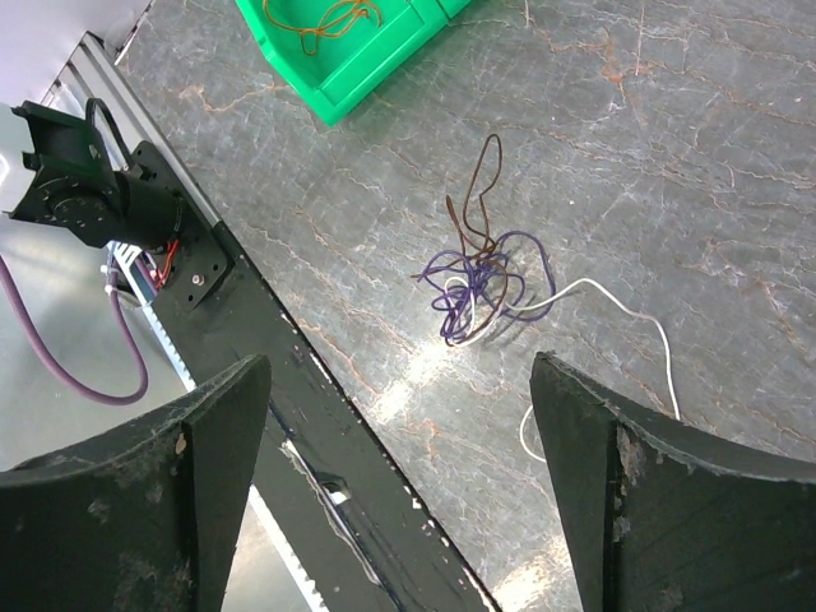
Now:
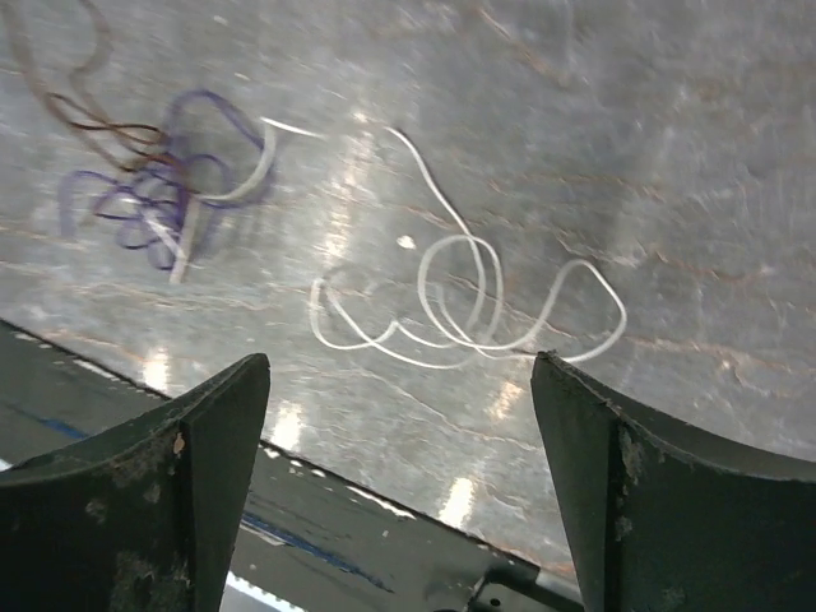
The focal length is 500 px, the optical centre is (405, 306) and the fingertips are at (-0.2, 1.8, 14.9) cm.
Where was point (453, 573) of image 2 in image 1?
out of view
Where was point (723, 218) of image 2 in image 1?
out of view
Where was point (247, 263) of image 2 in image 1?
[491, 356]
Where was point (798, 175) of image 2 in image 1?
out of view
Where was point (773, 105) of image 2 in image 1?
out of view
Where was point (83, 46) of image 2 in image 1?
[466, 172]
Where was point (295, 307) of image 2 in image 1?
[507, 405]
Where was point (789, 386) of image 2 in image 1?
out of view
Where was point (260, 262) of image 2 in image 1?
[502, 361]
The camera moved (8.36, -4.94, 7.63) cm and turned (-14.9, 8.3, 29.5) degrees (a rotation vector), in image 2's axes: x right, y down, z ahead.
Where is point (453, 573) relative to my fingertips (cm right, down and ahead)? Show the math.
Match in image 1: out of view, so can't triangulate
Depth by eye ≈ 30.0 cm
Right of the camera = (x - centre x) * depth / focal length = (453 - 405) * 30.0 / 500 = 2.9 cm
Down from the camera = (y - centre y) * depth / focal length = (573 - 306) * 30.0 / 500 = 16.0 cm
Offset = (right, down, depth) - fingertips = (2.9, 16.0, 30.0) - (-0.2, 1.8, 14.9) = (3.1, 14.2, 15.1) cm
Would closing now pinch that exact spot? no
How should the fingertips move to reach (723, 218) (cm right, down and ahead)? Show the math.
Match in image 1: out of view, so can't triangulate
Depth by eye ≈ 20.7 cm
Right of the camera = (x - centre x) * depth / focal length = (723 - 405) * 20.7 / 500 = 13.2 cm
Down from the camera = (y - centre y) * depth / focal length = (218 - 306) * 20.7 / 500 = -3.6 cm
Offset = (right, down, depth) - fingertips = (13.2, -3.6, 20.7) - (-0.2, 1.8, 14.9) = (13.4, -5.4, 5.8) cm
Would closing now pinch that exact spot? no
